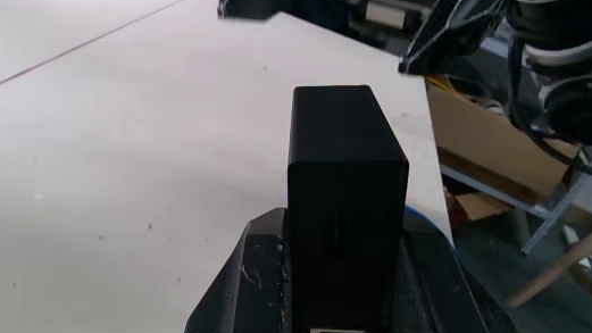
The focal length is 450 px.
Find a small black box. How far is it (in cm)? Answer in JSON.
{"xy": [349, 165], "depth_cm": 7.4}
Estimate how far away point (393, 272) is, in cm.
8.1
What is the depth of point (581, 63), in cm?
28.2
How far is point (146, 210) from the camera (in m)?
0.287
